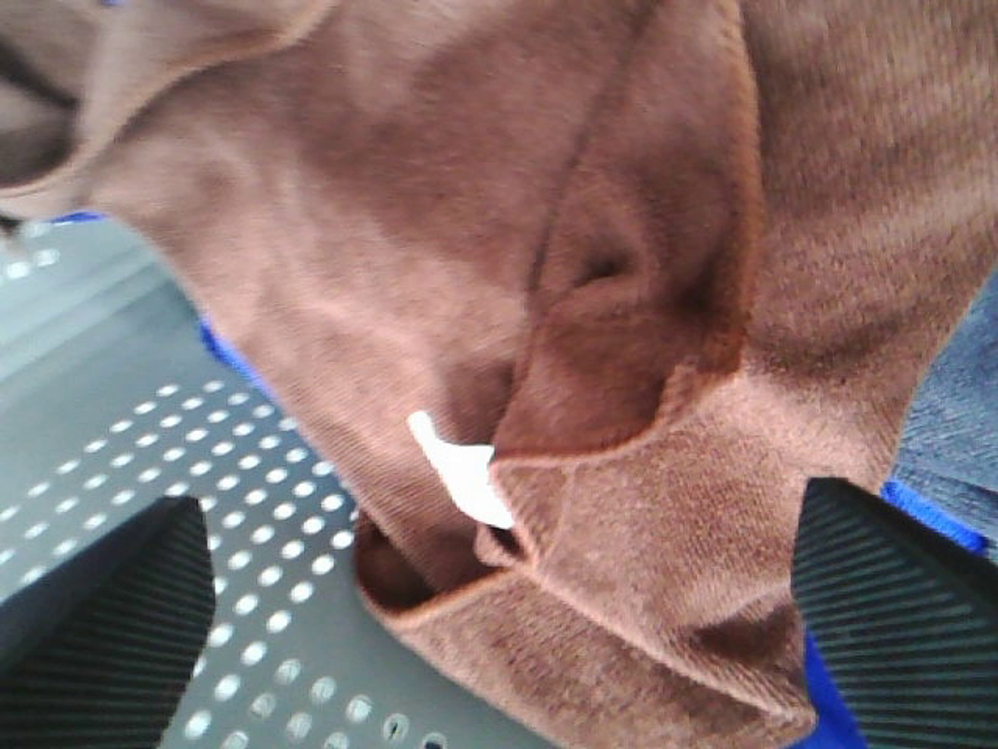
If you use the grey perforated basket seen at (276, 536) as a reference, is the reddish-brown plush towel seen at (515, 281) on the left or the right in the photo?
[A] left [B] right
B

In this photo, with respect to the grey perforated basket seen at (276, 536), does the small white tag seen at (460, 468) appear left or right?
[A] left [B] right
B

To get to the grey perforated basket seen at (276, 536), what vertical direction in the photo does the reddish-brown plush towel seen at (515, 281) need to move in?
[A] up [B] down
B

Picture-wise, does getting the small white tag seen at (460, 468) to the reddish-brown plush towel seen at (515, 281) require moving it down or up?
[A] down [B] up
B

